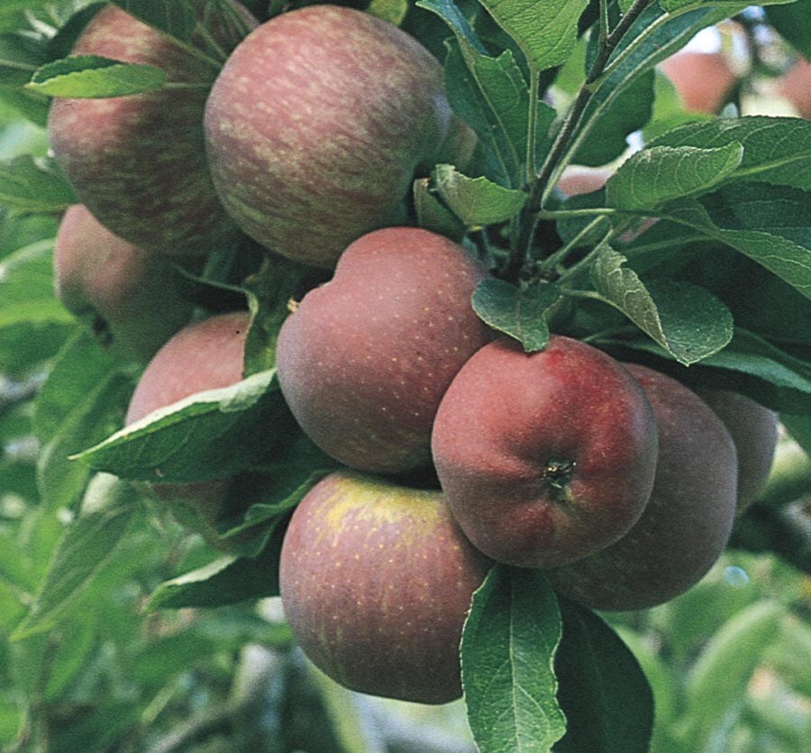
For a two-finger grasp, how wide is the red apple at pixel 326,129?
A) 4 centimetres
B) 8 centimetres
B) 8 centimetres
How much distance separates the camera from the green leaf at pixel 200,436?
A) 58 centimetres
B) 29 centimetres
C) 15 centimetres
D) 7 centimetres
A) 58 centimetres
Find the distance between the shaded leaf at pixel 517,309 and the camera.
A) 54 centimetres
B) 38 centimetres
A) 54 centimetres
